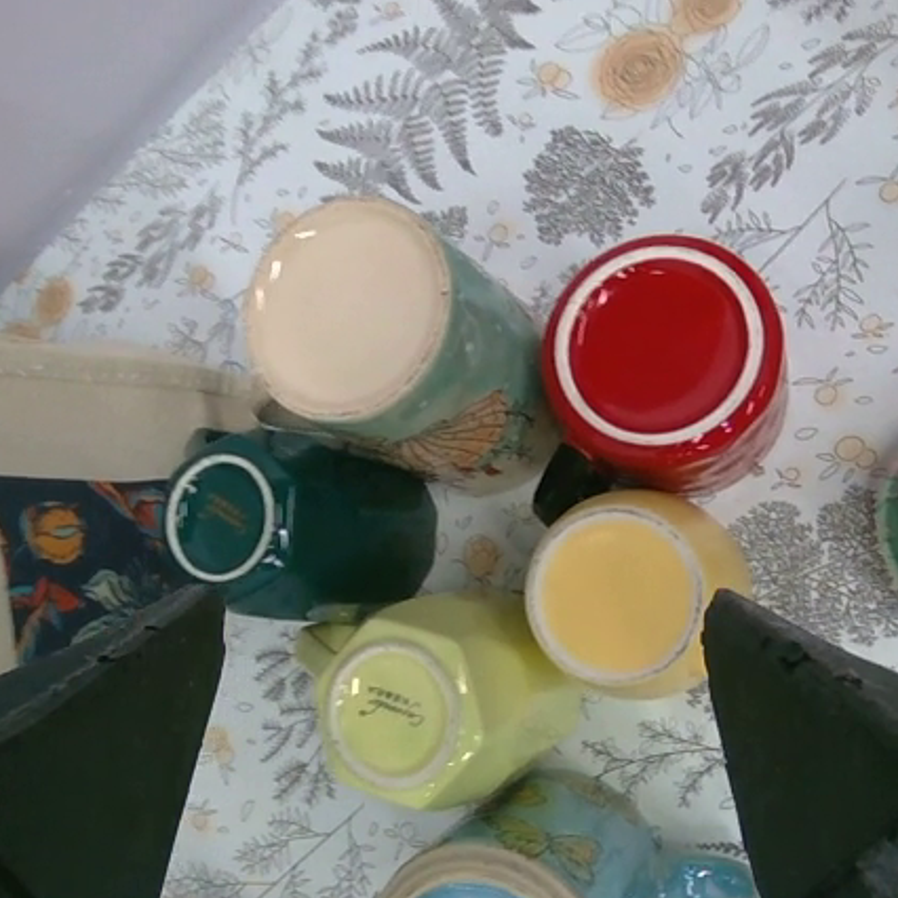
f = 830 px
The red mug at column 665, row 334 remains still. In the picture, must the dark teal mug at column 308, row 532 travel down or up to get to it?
up
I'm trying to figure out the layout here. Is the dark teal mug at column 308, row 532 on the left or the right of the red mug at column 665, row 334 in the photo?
left
